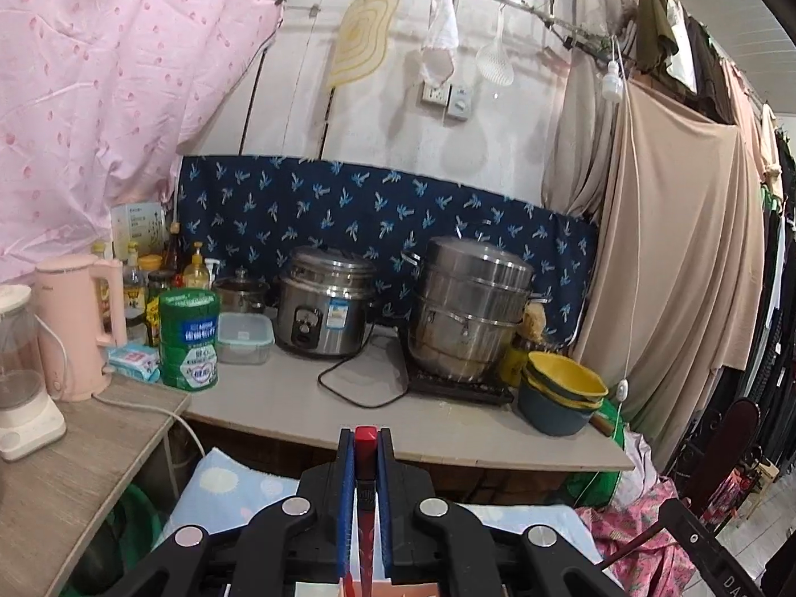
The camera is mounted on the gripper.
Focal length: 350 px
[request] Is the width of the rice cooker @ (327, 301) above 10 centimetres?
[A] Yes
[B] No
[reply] A
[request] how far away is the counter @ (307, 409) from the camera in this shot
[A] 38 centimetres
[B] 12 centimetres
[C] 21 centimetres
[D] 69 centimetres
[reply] D
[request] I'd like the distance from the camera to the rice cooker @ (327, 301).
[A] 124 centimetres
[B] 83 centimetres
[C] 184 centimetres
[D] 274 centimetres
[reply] B
